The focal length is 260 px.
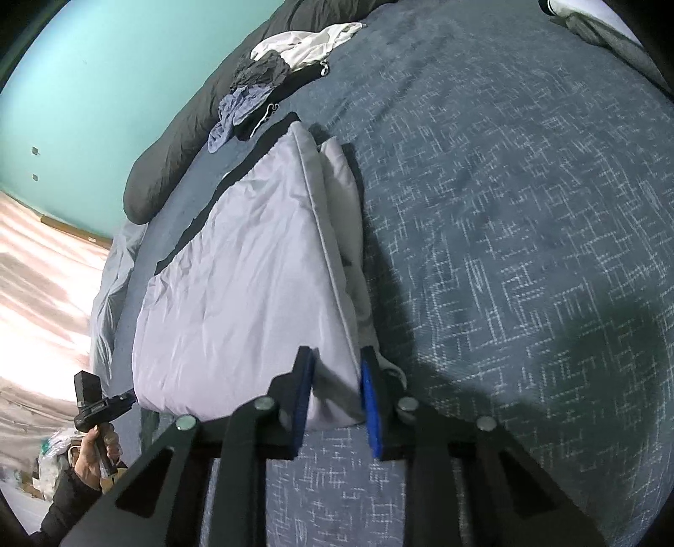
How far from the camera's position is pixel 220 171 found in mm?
528

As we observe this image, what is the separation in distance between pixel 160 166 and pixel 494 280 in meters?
1.197

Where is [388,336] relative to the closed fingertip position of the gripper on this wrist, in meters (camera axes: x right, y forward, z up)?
(0.030, 0.020, 0.008)

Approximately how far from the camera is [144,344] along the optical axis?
347 mm

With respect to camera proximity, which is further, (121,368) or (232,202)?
(121,368)

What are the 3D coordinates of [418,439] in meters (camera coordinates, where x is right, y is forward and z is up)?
(0.023, 0.061, -0.042)

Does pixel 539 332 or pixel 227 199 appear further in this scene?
pixel 227 199

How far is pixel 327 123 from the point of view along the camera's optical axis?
28.5cm

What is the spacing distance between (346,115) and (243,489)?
0.344 m

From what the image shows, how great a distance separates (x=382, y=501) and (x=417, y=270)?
0.460 feet

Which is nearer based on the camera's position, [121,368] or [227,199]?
[227,199]

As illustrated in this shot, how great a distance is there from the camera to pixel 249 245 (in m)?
0.222

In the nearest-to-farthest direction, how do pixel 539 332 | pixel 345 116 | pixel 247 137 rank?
pixel 539 332
pixel 345 116
pixel 247 137

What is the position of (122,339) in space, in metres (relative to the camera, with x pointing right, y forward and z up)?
(-0.837, 0.751, -0.199)

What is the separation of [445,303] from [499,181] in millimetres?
89

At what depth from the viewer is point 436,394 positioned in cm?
11.6

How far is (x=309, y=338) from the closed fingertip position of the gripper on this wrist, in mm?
19

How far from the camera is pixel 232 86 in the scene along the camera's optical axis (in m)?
0.533

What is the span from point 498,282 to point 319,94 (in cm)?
42.0

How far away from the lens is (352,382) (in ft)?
0.376

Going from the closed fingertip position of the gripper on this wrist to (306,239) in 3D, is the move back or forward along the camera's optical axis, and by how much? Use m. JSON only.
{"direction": "forward", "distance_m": 0.030}

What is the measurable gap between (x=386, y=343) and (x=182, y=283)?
0.315m

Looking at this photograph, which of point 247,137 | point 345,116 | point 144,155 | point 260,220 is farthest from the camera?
point 144,155

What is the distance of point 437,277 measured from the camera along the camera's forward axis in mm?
142

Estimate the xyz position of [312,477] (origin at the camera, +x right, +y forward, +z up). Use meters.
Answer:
(-0.015, 0.142, -0.128)

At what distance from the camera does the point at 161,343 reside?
30.4 centimetres

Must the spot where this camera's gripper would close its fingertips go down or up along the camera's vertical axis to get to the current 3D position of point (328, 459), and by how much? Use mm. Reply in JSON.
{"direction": "down", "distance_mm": 74}
